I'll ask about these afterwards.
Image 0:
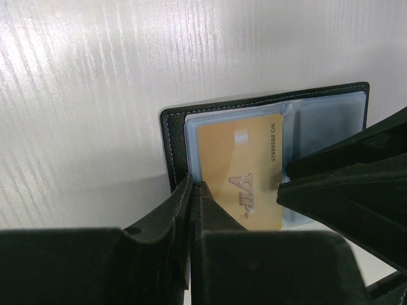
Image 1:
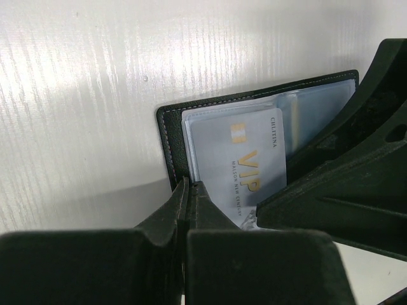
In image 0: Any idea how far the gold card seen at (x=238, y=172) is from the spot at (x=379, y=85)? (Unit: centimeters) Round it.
14
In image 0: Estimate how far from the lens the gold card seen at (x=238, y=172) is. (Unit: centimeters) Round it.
15
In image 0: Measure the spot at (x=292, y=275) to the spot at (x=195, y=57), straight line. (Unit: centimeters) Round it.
13
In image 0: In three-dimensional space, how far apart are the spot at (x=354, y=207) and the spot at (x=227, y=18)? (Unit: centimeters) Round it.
12
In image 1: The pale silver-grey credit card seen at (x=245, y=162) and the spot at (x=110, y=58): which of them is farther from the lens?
pale silver-grey credit card seen at (x=245, y=162)
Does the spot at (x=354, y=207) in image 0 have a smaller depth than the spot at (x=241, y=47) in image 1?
yes
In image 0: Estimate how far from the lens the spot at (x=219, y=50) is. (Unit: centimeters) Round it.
14
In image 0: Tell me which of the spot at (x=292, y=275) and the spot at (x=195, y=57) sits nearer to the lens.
spot at (x=292, y=275)
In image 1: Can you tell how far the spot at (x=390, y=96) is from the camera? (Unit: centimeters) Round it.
14
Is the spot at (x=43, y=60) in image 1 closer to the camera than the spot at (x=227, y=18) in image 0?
yes
